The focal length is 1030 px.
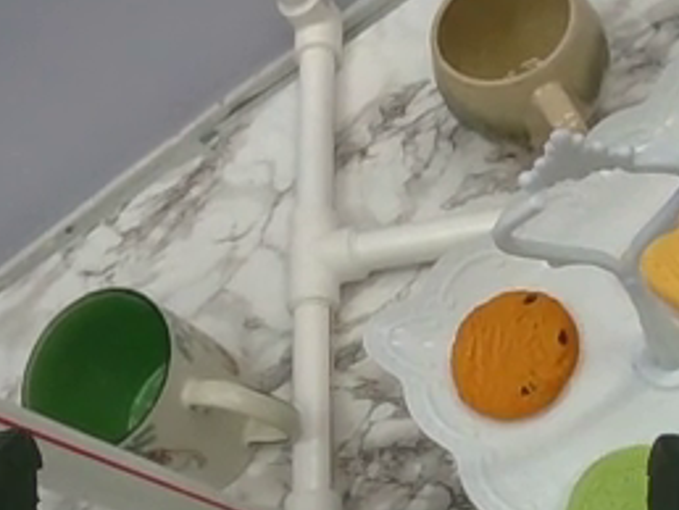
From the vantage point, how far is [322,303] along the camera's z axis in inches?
25.41

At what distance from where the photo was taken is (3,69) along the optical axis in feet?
2.295

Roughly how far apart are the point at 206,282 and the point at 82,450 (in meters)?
0.335

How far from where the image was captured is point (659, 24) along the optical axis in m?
0.654

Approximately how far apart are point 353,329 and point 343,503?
4.35 inches

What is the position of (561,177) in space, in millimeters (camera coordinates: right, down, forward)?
(48, -17, 222)

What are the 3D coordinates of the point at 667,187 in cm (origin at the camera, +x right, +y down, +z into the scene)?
(10.3, -2.1, 32.2)

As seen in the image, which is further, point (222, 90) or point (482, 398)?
point (222, 90)

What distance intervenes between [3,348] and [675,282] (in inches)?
23.34

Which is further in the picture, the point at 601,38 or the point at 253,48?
the point at 253,48

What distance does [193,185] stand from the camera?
76.6 centimetres

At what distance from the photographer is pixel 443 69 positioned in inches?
23.50

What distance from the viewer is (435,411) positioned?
32.8 centimetres

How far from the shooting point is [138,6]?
0.704m

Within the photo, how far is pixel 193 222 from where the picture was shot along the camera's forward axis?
0.751m

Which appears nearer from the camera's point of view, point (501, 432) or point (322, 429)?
point (501, 432)

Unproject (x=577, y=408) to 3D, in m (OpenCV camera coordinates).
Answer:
(0.073, 0.047, 0.312)

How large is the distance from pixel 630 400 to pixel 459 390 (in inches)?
2.13

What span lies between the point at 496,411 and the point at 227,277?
417 millimetres

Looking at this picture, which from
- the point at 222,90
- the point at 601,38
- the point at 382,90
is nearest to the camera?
the point at 601,38

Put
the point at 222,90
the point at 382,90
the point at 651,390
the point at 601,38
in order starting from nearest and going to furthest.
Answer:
the point at 651,390 → the point at 601,38 → the point at 382,90 → the point at 222,90

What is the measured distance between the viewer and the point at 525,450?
31.2 cm

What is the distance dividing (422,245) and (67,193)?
1.018ft
